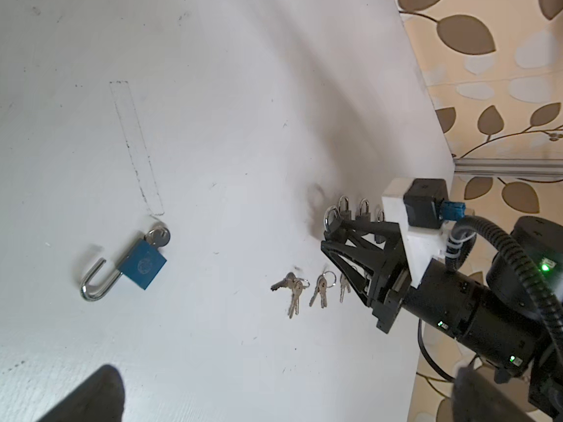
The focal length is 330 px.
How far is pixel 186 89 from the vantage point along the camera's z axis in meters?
0.254

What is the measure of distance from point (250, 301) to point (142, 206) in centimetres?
14.6

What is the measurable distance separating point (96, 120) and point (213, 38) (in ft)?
0.381

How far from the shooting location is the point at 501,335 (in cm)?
27.8

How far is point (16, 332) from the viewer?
19.0 cm

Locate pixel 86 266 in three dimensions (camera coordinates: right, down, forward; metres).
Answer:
(-0.124, 0.032, 0.213)

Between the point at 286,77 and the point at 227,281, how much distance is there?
0.663 feet

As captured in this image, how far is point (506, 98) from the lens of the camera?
0.668 m

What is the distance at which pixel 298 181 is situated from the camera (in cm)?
37.0

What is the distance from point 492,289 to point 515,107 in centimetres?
58.4

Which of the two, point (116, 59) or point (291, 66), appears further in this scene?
point (291, 66)

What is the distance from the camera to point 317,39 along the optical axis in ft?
1.219

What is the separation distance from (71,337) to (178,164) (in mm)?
128

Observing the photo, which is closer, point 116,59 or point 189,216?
point 116,59

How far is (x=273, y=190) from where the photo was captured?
0.340 m

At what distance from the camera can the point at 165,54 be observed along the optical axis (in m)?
0.237

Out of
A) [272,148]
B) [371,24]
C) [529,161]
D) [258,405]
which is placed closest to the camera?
[272,148]

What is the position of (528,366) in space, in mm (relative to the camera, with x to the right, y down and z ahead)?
(207, 122, 273)

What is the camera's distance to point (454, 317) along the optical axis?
0.295 m

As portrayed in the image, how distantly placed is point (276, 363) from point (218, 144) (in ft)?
0.769

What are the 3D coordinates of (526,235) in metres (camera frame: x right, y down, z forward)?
(0.193, 0.018, 0.252)

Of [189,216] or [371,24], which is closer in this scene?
[189,216]

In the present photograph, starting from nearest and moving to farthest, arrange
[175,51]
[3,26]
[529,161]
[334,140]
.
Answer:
[3,26]
[175,51]
[334,140]
[529,161]
